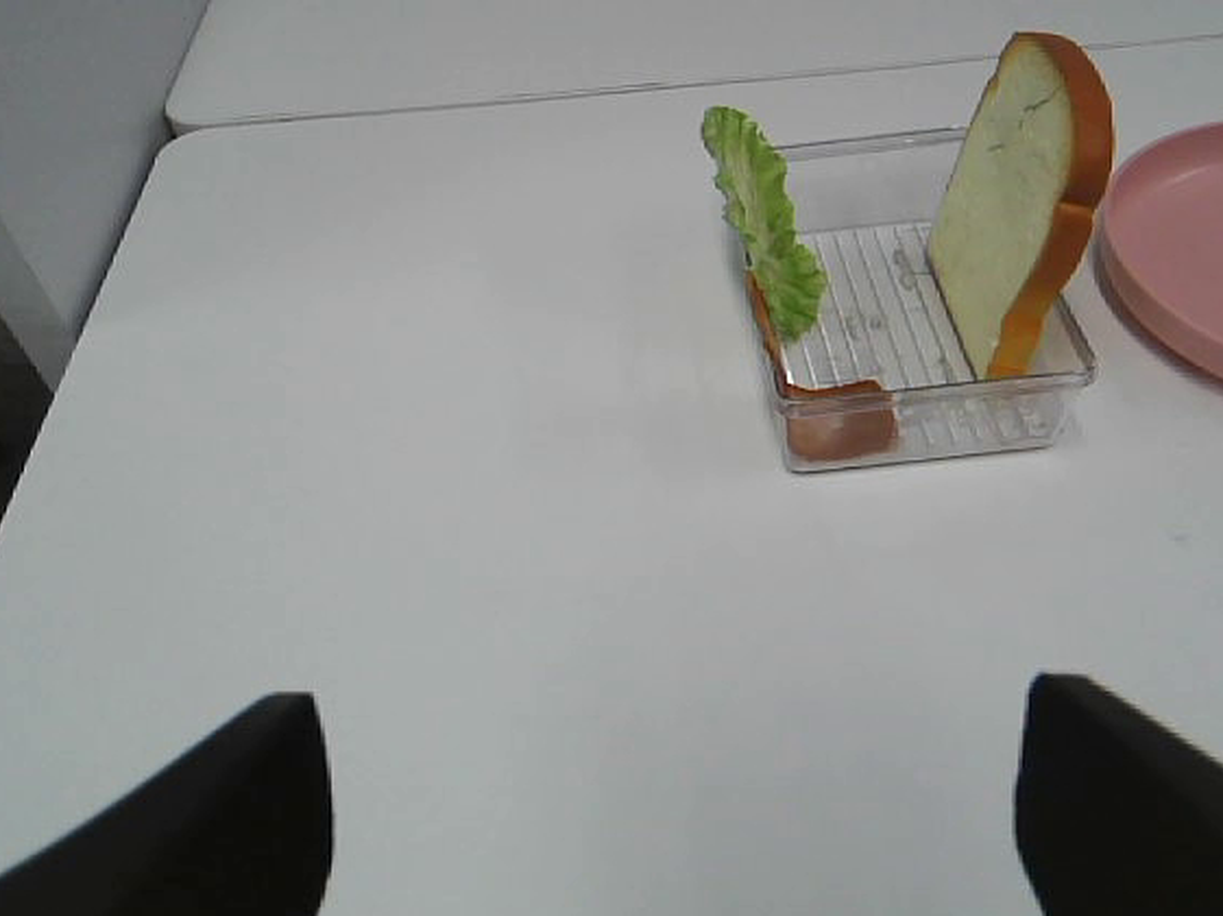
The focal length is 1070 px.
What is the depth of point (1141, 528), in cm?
44.9
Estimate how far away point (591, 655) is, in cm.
42.0
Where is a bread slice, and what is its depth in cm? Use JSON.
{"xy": [1030, 175], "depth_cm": 45.1}
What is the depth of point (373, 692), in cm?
41.3
